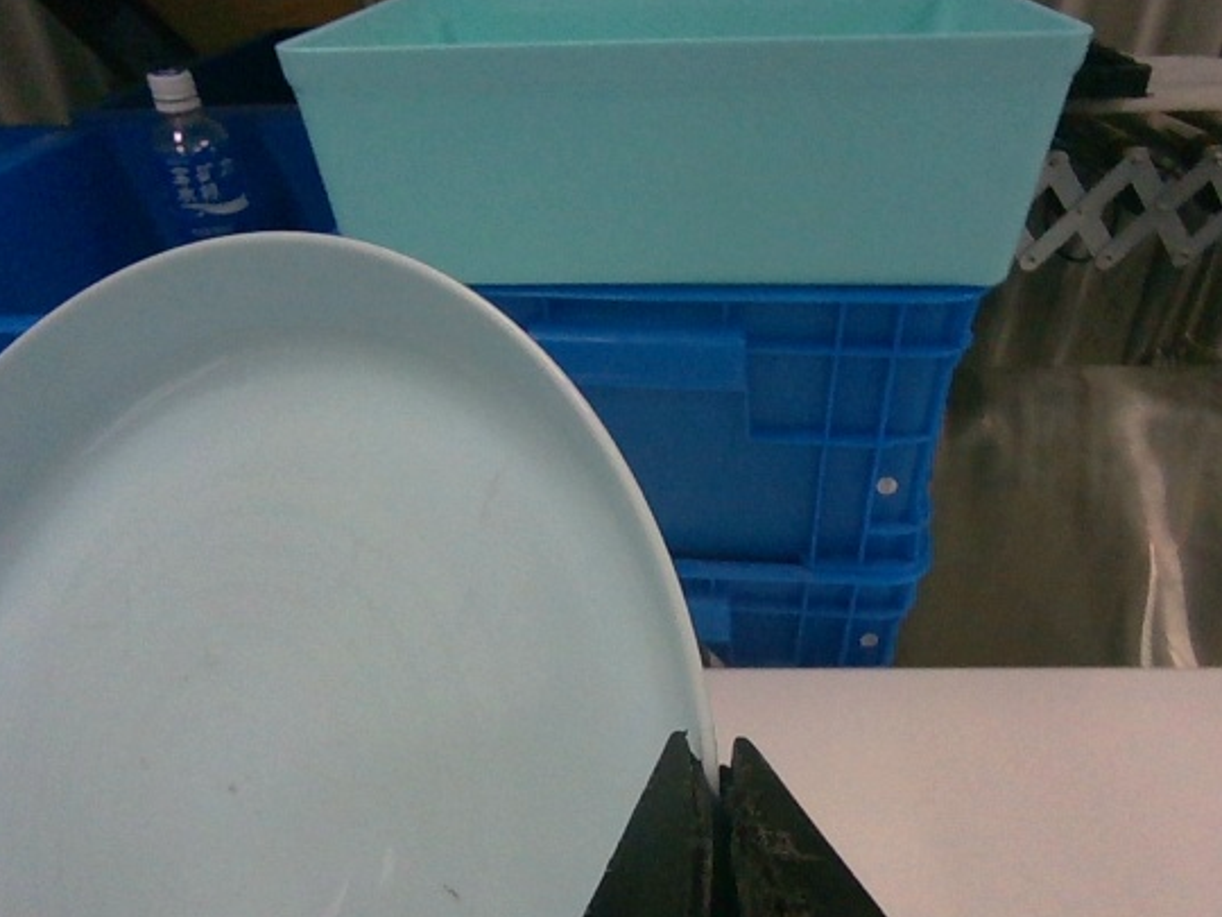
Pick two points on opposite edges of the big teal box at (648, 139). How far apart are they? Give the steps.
True size ≈ 30.2 cm
Edges: (311, 139), (1048, 139)
Size in pixels = 1048 − 311 = 737 px
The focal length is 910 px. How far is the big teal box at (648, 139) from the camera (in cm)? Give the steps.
Distance = focal length × true size / size in pixels = 910 × 30.2 / 737 = 37.3 cm
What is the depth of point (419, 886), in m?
0.124
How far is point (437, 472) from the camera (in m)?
0.135
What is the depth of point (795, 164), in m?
0.368
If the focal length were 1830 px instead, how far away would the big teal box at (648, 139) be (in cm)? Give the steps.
Distance = focal length × true size / size in pixels = 1830 × 30.2 / 737 = 75.0 cm
